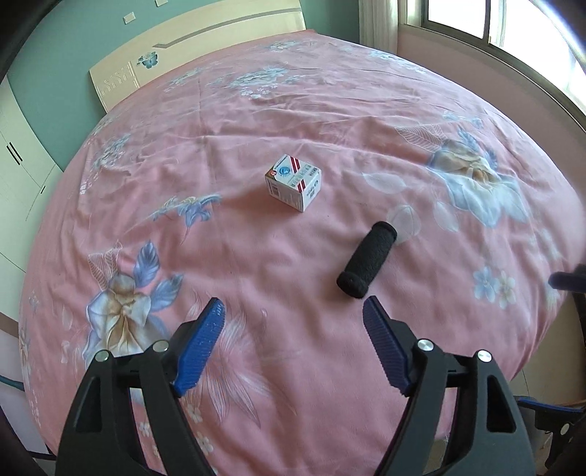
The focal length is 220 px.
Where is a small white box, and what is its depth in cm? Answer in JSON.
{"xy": [293, 186], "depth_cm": 25.5}
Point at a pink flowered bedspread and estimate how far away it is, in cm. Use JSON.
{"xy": [256, 128], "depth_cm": 40.9}
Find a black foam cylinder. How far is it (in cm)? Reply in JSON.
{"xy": [367, 264], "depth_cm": 21.0}
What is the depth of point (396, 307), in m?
0.205
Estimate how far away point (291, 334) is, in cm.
20.5
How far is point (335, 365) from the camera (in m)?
0.183
